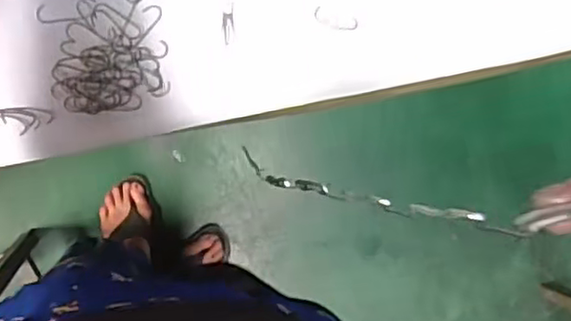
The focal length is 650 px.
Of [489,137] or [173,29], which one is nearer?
[173,29]

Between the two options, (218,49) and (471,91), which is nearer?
(218,49)

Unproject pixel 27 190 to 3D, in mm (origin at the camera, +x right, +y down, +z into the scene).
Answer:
(-511, 60, 1222)

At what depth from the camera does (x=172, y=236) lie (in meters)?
1.29

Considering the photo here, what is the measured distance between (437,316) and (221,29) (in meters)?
1.08

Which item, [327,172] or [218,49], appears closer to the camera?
[218,49]

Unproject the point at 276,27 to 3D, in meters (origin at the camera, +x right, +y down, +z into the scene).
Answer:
(-0.009, -0.109, 0.533)

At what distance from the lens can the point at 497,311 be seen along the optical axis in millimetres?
1391

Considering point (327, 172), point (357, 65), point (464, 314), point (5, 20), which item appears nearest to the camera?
point (5, 20)

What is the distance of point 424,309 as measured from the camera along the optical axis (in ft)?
4.74

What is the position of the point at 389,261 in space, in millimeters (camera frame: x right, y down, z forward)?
(204, 205, 1398)

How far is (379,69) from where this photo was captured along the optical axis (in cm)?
55.8

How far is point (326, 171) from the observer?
127.6 cm

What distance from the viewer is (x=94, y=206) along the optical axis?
124.6cm

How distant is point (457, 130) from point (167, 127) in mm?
1083

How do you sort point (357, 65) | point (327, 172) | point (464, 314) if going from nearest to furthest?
point (357, 65) → point (327, 172) → point (464, 314)

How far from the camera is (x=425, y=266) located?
1392 mm

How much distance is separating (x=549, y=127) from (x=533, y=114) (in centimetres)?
4.5

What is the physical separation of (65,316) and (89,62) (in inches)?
7.72

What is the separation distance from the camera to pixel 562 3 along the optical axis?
59.3cm

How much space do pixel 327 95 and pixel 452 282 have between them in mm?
938

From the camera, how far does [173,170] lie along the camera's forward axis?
1291mm

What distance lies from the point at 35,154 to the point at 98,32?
11.0 cm
